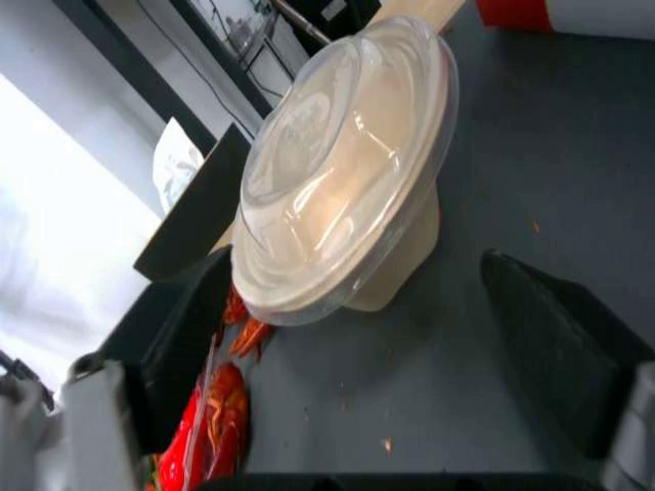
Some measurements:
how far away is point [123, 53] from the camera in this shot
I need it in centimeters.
63.0
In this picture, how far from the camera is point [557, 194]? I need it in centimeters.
14.2
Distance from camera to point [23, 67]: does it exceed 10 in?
Yep
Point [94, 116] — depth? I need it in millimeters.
612
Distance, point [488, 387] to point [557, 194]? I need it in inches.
2.8
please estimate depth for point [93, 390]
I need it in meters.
0.067
